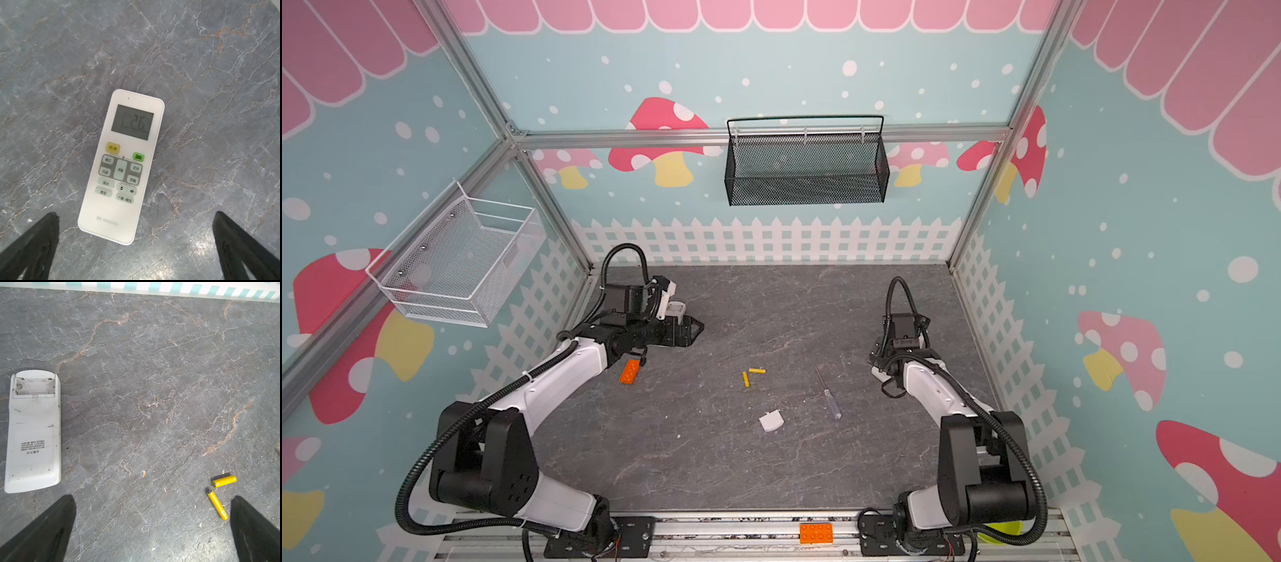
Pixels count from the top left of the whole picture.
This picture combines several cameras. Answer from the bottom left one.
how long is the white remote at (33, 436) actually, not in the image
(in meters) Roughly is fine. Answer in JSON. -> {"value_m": 0.15}
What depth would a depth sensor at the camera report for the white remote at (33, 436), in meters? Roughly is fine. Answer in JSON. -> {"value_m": 0.20}
